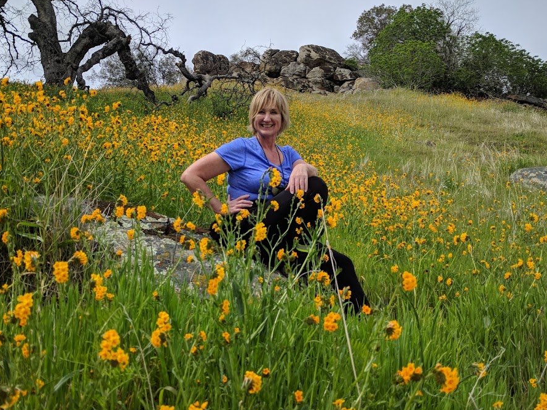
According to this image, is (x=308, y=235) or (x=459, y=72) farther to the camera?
(x=459, y=72)

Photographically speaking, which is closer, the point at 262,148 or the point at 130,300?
the point at 130,300

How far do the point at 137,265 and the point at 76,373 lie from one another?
695 millimetres

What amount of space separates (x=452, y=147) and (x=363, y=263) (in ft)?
29.1

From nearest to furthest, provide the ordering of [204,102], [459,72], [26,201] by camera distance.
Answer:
[26,201], [204,102], [459,72]

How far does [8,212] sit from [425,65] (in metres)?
30.8

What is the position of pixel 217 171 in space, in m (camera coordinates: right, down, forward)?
(-0.42, -0.24, 2.93)

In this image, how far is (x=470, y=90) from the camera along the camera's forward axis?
102ft

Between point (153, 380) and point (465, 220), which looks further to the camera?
point (465, 220)

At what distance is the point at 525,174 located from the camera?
768 centimetres

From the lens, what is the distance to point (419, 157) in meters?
9.67

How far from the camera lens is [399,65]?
2934cm

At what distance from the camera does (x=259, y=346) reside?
1.33 metres

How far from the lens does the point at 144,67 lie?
1195 cm

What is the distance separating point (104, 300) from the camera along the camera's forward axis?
1.54 m

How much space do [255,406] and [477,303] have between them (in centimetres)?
194

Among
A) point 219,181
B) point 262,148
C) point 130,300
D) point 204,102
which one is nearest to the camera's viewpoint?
point 130,300

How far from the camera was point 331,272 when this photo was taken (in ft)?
9.04

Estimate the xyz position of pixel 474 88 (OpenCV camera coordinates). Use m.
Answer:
(15.45, -8.98, 31.47)

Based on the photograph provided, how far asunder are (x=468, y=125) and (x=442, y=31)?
23.0 m

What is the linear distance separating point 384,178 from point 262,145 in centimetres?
236

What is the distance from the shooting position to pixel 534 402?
5.99ft

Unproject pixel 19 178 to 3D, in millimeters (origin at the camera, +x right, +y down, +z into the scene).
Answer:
(-1463, -152, 2245)
